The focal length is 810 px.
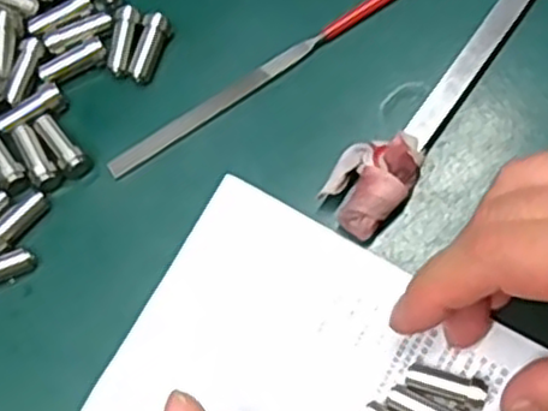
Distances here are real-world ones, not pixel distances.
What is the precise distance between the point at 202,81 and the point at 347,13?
0.062 meters

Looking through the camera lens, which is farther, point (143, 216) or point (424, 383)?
point (143, 216)

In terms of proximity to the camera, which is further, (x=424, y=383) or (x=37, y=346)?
(x=37, y=346)

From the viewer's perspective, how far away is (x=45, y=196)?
0.998ft

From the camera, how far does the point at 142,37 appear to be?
12.26 inches

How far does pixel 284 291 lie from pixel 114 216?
70mm

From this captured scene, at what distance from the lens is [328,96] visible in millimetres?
304

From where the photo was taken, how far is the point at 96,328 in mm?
297

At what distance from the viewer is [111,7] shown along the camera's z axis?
32.1 centimetres

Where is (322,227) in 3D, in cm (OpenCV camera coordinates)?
(1.8, 0.8, 29.2)

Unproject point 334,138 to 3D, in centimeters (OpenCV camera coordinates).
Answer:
(2.3, -2.5, 30.1)

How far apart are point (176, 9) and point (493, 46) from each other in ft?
0.412

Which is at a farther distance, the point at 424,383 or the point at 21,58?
the point at 21,58

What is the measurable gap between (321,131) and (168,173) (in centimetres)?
5.9

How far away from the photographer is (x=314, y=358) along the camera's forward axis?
0.280 m

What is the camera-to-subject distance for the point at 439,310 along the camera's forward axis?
0.768 feet

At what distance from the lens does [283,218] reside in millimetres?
294

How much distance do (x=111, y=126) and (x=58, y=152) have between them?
0.87 inches

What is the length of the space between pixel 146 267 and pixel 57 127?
0.063m

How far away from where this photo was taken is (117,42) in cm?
31.2

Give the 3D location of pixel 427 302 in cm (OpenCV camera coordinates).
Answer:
(4.5, 2.8, 23.6)
